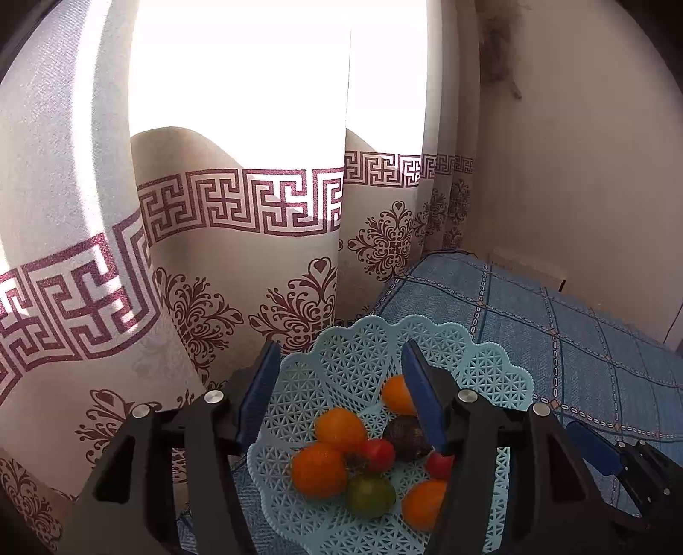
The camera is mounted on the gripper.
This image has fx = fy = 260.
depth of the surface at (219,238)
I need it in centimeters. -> Approximately 20.5 centimeters.
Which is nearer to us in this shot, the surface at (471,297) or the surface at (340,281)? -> The closer one is the surface at (471,297).
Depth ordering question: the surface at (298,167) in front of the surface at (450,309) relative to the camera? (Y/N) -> Y
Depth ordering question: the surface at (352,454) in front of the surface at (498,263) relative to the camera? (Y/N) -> Y
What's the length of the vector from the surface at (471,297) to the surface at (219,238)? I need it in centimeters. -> Approximately 33.3 centimeters.
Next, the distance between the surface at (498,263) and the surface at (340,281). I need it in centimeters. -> My estimate is 101.8 centimeters.
